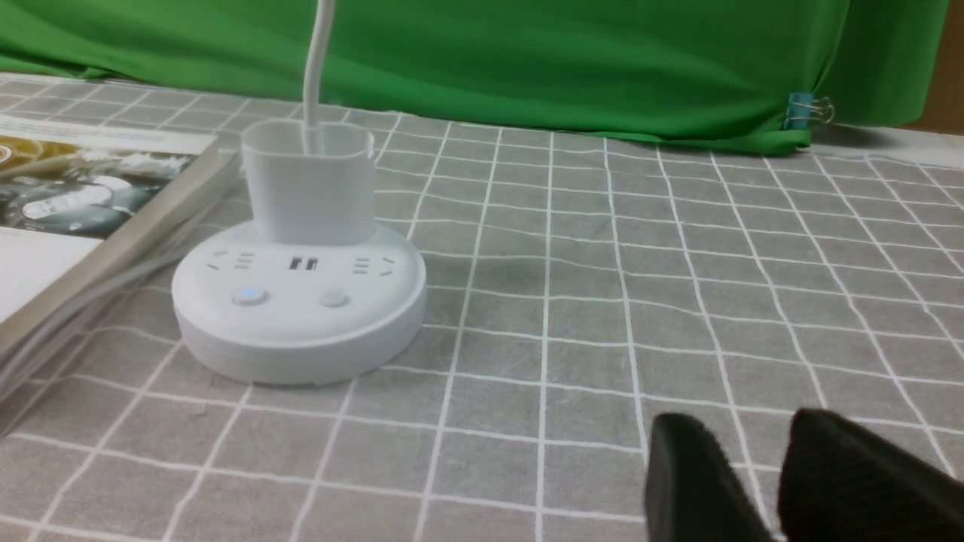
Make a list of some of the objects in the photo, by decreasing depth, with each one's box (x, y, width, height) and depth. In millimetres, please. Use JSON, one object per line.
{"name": "green cloth", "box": [818, 0, 131, 126], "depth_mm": 666}
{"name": "blue binder clip", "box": [783, 93, 51, 37], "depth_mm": 650}
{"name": "green cloth", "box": [0, 0, 852, 154], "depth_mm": 644}
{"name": "magazine", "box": [0, 115, 238, 249], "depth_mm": 403}
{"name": "white round electronic device", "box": [172, 221, 254, 164], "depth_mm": 345}

